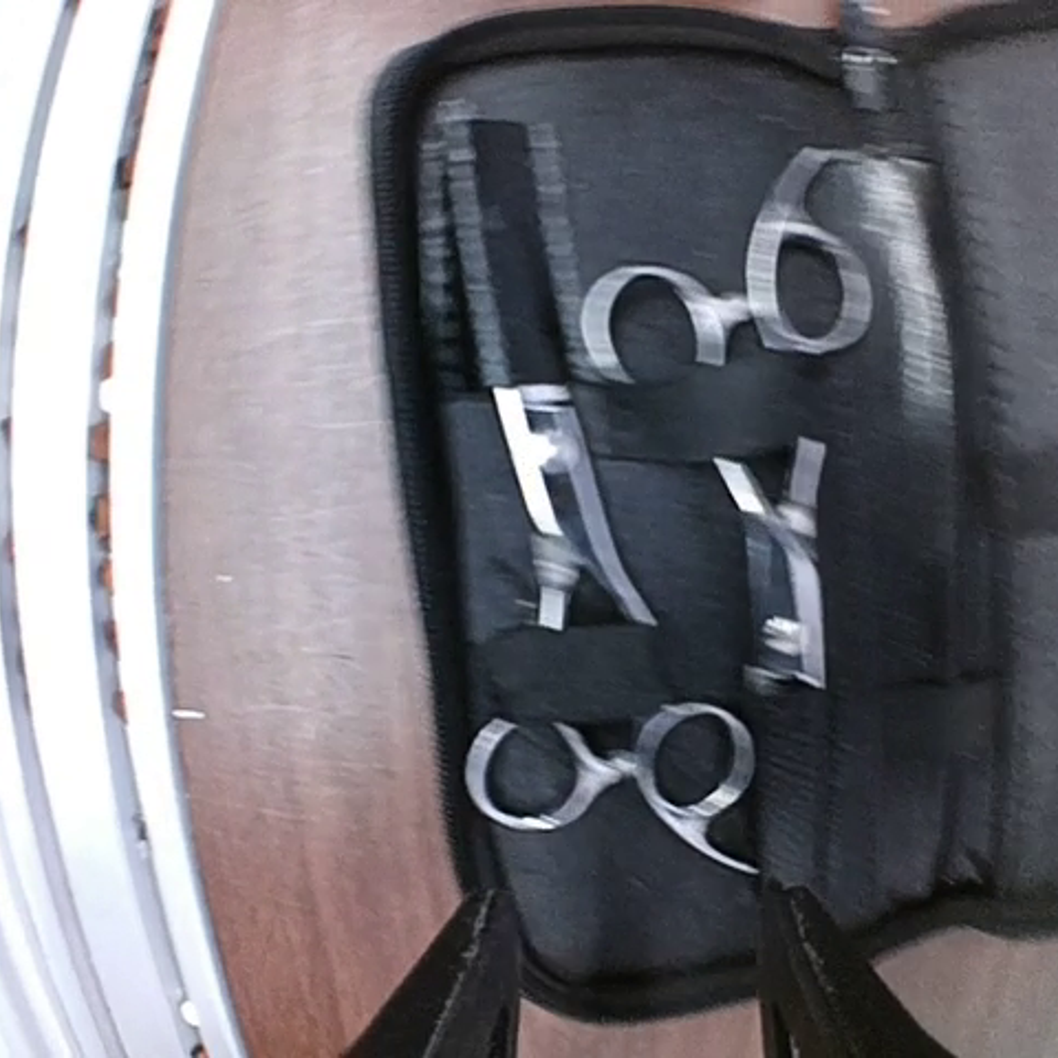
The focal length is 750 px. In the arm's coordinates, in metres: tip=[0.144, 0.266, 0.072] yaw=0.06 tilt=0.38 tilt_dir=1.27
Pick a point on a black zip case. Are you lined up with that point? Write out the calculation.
Black zip case: pixel (1048, 737)
Going straight down, the gripper lands at: (600, 784)
Gap right in the image ≈ 0.102 m
Gap up in the image ≈ 0.000 m
Image right, in the arm's axes = (cos(yaw), sin(yaw)) = (cos(0.06), sin(0.06)) = (0.998, 0.060)
Image up, in the arm's axes = (-sin(yaw), cos(yaw)) = (-0.060, 0.998)
Move = gap right * image right + gap up * image up = 0.102 * (0.998, 0.060) + 0.000 * (-0.060, 0.998) = (0.102, 0.006) m
Target = tip + move = (0.144, 0.266) + (0.102, 0.006) = (0.246, 0.272) m
Distance to move = sqrt(0.102^2 + 0.006^2) = 0.102 m
Lined up (within 0.02 m)? 0.102 >= 0.02, so no
